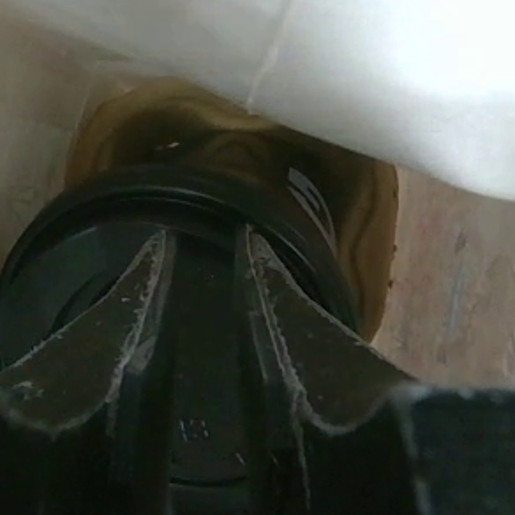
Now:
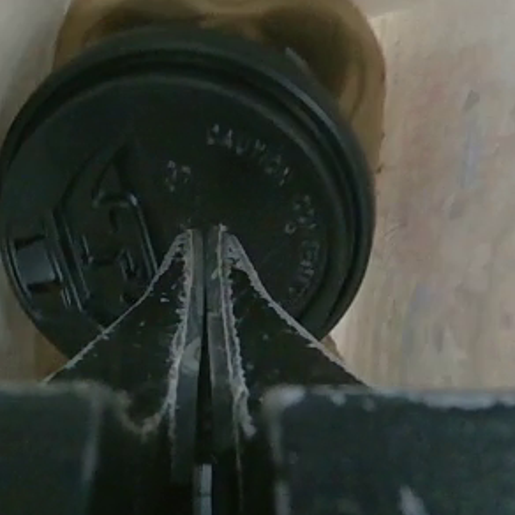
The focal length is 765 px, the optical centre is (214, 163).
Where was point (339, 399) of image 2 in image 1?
on the gripper
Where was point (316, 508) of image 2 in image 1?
on the gripper
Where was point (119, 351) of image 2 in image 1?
on the gripper
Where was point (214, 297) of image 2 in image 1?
on the gripper
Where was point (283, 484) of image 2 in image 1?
on the gripper
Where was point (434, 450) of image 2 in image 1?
on the gripper
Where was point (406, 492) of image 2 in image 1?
on the gripper
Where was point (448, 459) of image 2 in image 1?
on the gripper
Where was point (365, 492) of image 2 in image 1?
on the gripper
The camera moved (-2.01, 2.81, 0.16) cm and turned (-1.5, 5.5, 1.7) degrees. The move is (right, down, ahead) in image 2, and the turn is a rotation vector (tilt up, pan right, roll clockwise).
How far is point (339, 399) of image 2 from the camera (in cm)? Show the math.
Match in image 1: it moves with the camera, so can't triangulate
Depth by eye: about 3.4 cm
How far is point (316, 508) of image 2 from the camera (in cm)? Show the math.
Match in image 1: it moves with the camera, so can't triangulate
Depth by eye: about 3.1 cm
